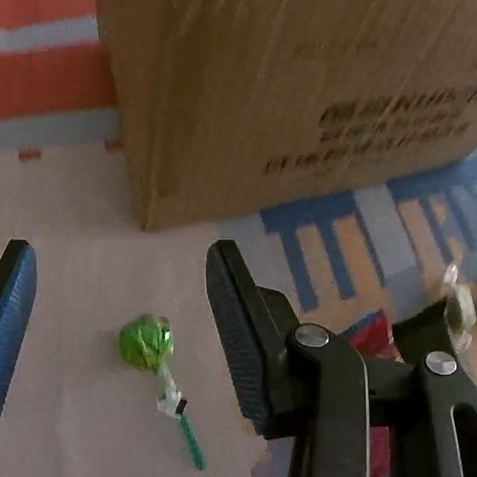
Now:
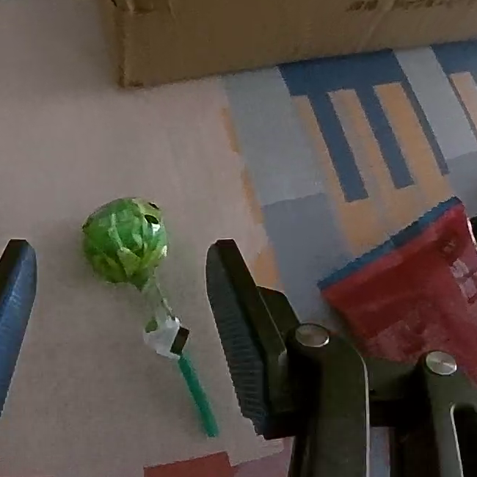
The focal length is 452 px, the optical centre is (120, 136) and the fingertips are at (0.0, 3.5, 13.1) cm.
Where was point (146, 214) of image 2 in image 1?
[160, 325]
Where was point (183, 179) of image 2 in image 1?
[187, 299]
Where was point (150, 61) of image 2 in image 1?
[165, 217]
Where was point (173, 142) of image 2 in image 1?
[180, 271]
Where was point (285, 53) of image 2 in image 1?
[265, 202]
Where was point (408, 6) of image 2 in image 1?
[362, 164]
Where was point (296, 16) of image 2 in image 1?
[273, 184]
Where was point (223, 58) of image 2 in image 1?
[218, 211]
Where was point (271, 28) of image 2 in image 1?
[254, 192]
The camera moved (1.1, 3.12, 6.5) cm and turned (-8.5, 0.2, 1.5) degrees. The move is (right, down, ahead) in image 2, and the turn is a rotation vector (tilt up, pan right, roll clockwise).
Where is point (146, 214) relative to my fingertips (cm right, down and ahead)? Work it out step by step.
Same point in image 1: (160, 325)
Lens distortion: too large to triangulate
Depth by eye ≈ 12.3 cm
Right of the camera = (x - centre x) × depth / focal length = (146 - 120) × 12.3 / 452 = 0.7 cm
Down from the camera = (y - centre y) × depth / focal length = (214 - 136) × 12.3 / 452 = 2.1 cm
From the fingertips = (right, down, depth) - fingertips = (0.7, 2.1, 12.3) - (0.0, 3.5, 13.1) = (0.7, -1.4, -0.8) cm
Would closing now pinch that exact spot? maybe
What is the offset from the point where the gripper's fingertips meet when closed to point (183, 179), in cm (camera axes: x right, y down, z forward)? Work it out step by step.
Same point in image 1: (187, 299)
Lens distortion: too large to triangulate
Depth by eye ≈ 15.2 cm
Right of the camera = (x - centre x) × depth / focal length = (183 - 120) × 15.2 / 452 = 2.1 cm
Down from the camera = (y - centre y) × depth / focal length = (179 - 136) × 15.2 / 452 = 1.4 cm
From the fingertips = (right, down, depth) - fingertips = (2.1, 1.4, 15.2) - (0.0, 3.5, 13.1) = (2.1, -2.1, 2.1) cm
Would closing now pinch that exact spot? no
